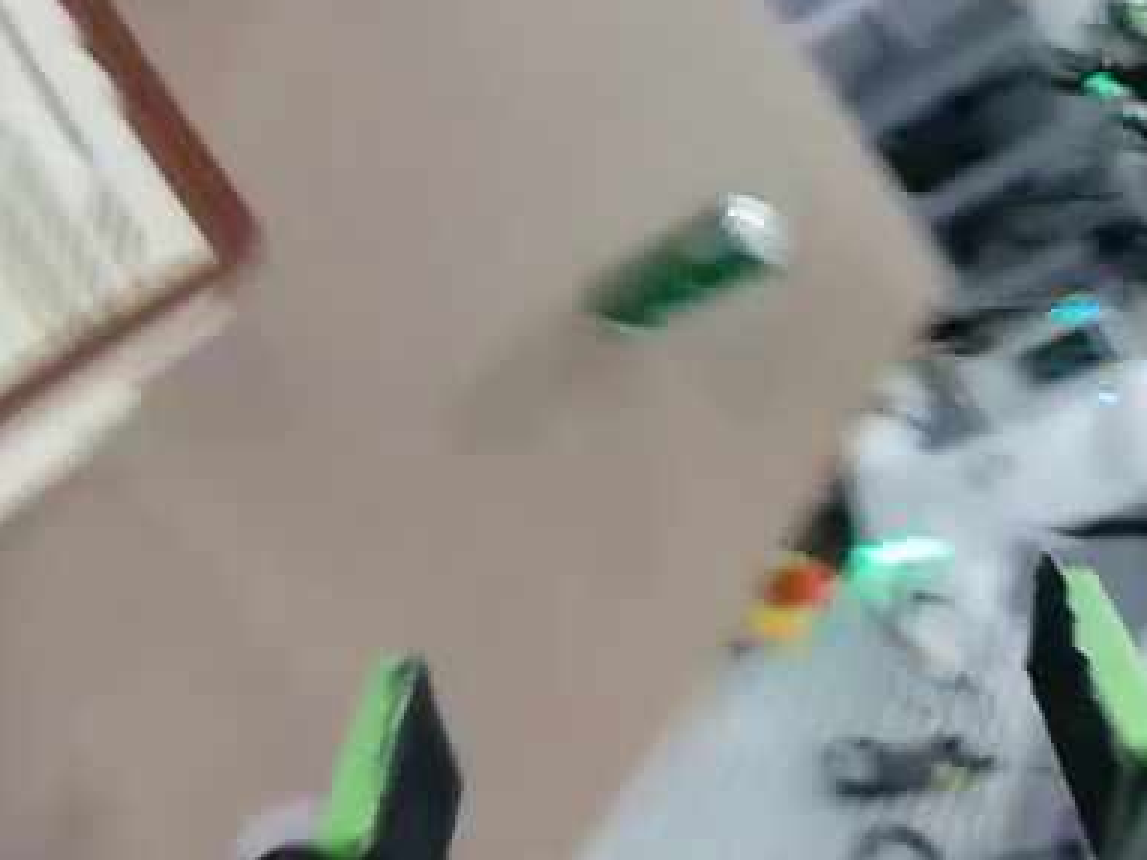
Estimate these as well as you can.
Q1. For my lab report, what is the width of the green can? (in centimeters)
A1. Roughly 5 centimetres.

Q2. Nearer to camera: the basket, or the green can?
A2. The basket.

Q3. Checking: how far is the basket @ (67, 76) from the green can @ (690, 262)? (in centimeters)
A3. Roughly 41 centimetres.

